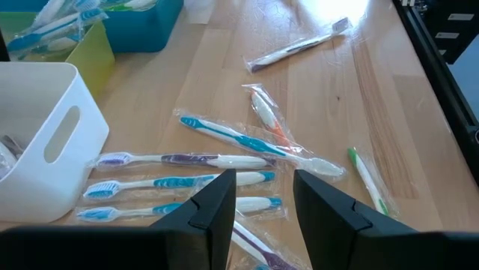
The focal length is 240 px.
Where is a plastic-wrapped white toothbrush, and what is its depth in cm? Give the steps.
Pixel: (112, 160)
Endpoints: (93, 161), (274, 160)
Apparent span = sqrt((274 - 93)^2 + (161 - 160)^2) = 181 px
Real span ≈ 18.9 cm
Distance = focal length * real span / apparent span = 240 * 18.9 / 181 = 25.1 cm
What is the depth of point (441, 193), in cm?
23.1
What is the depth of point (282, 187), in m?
0.238
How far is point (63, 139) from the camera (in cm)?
22.2
